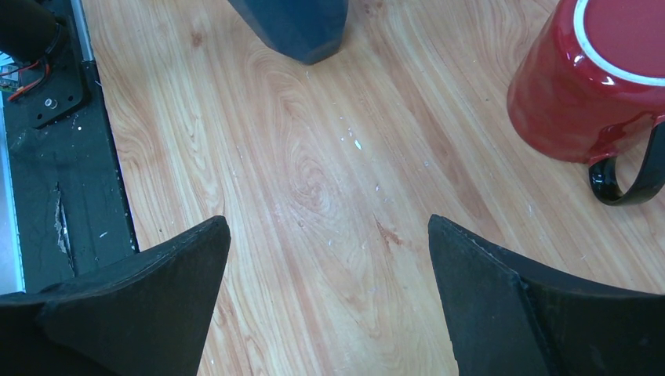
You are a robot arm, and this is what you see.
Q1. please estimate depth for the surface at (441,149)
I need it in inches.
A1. 9.7

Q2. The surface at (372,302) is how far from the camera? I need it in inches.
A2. 9.3

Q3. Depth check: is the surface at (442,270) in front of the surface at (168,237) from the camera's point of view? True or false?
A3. True

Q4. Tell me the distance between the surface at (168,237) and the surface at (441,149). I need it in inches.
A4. 9.3

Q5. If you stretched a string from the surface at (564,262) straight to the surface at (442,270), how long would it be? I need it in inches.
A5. 5.4

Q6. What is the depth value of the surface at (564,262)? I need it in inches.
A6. 8.4

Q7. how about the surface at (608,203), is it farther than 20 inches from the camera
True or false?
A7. False

